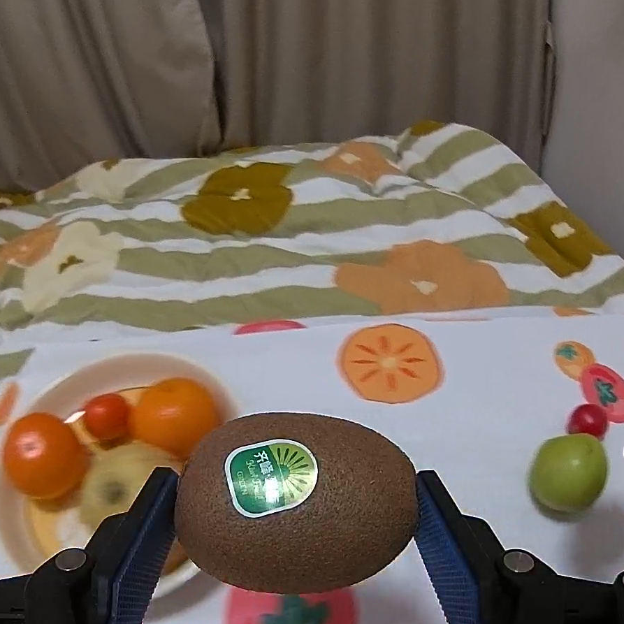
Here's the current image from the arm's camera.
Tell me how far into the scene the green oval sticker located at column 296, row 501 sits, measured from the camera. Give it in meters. 0.091 meters.
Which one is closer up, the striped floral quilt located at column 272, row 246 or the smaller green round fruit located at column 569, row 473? The smaller green round fruit.
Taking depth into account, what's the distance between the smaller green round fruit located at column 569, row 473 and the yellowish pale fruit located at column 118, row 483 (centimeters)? 25.3 centimeters.
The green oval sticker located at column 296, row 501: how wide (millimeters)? 21 millimeters.
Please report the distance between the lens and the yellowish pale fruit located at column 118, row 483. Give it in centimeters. 20.6 centimeters.
